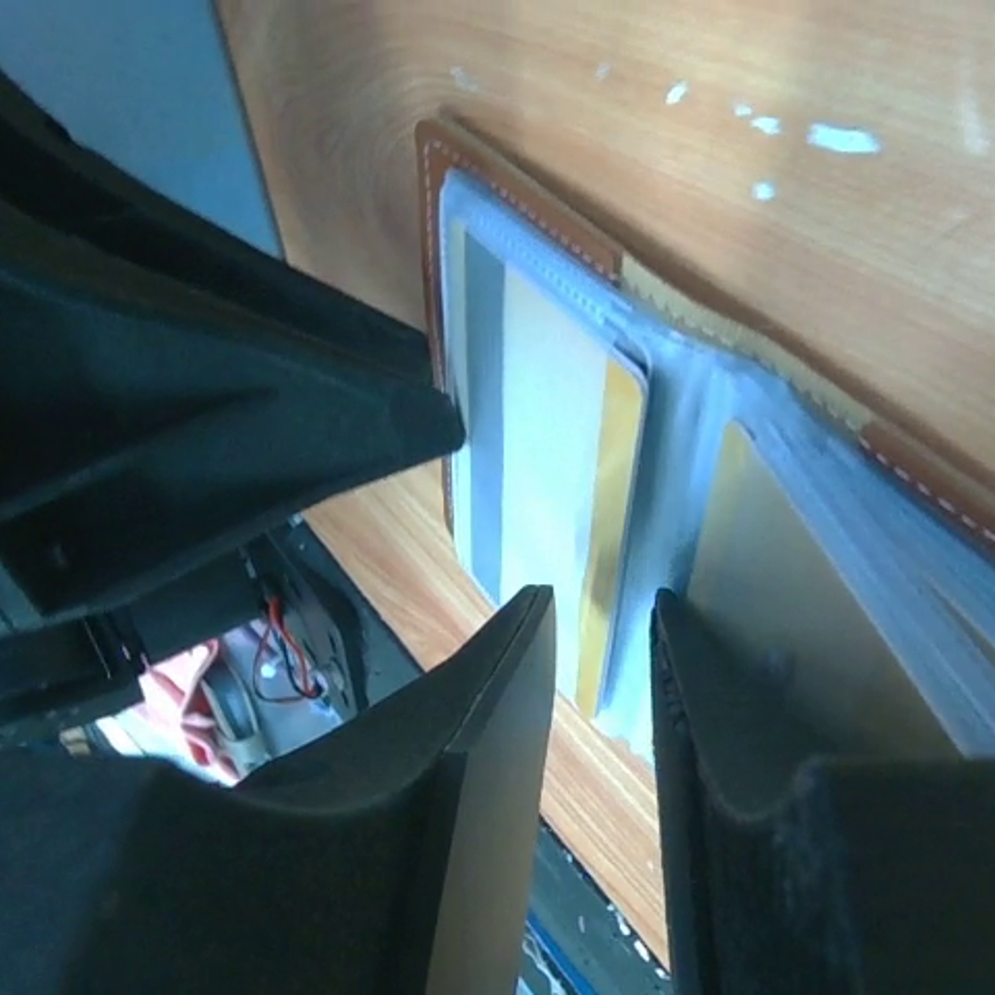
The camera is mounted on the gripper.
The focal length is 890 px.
the card holder at (709, 477) distance from fingertips = 37 millimetres
